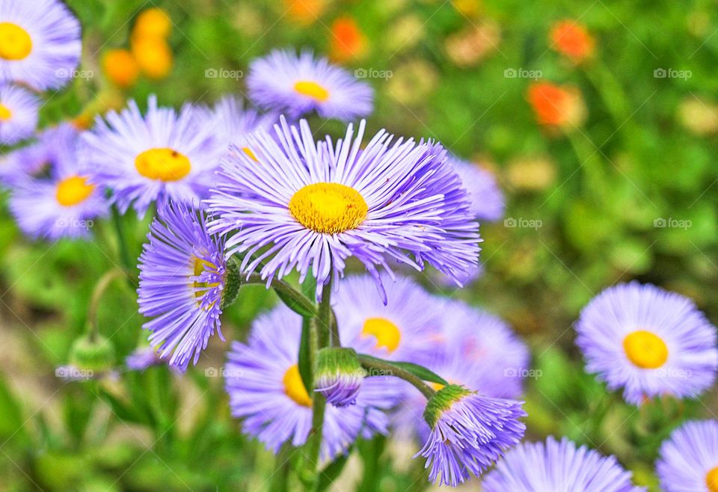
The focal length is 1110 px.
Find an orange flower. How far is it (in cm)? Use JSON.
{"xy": [556, 105], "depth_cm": 45.6}
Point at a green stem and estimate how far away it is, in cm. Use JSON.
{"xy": [318, 397], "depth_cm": 21.2}
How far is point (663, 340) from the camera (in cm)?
27.6
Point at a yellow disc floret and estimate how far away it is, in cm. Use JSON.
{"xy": [328, 207], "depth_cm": 19.7}
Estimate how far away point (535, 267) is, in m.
0.444
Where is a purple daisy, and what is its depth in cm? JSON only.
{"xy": [342, 206], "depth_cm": 19.7}
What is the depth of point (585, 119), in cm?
48.6
